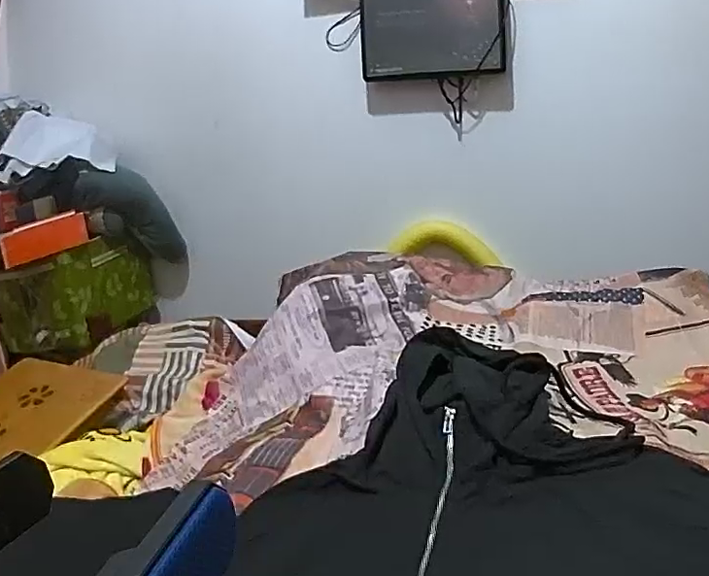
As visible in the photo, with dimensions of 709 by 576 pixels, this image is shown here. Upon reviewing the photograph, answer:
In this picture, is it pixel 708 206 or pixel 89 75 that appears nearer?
pixel 708 206

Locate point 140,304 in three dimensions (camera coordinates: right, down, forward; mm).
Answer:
(-735, 48, 1962)

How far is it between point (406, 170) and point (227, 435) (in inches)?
43.51

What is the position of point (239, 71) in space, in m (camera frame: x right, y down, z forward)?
(-0.376, -0.662, 1.760)

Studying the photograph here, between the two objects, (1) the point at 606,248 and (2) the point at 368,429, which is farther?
(1) the point at 606,248

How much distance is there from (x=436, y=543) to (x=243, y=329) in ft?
3.011

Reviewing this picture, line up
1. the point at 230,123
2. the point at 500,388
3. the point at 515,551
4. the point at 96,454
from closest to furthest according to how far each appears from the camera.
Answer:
the point at 515,551
the point at 500,388
the point at 96,454
the point at 230,123

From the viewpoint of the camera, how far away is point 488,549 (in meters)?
0.420

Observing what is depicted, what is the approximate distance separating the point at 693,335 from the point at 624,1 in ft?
3.425

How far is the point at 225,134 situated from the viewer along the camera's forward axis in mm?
1835

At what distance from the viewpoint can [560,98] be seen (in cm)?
151.0

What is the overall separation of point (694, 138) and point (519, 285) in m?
0.882

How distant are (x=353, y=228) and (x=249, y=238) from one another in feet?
1.168

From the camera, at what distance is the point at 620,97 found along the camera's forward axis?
1.457 metres

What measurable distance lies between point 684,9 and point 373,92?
2.969 feet

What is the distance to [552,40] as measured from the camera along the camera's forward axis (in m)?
1.468

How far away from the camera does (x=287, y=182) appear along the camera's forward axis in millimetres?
1827

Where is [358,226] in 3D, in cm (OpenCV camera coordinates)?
(1.1, -18.3, 180.4)

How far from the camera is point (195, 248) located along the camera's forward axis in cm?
199.3

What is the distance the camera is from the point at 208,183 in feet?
6.252

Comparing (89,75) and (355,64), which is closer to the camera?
(355,64)

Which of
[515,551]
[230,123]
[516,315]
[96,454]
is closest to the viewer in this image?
[515,551]

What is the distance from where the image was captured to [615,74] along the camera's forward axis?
144.2cm
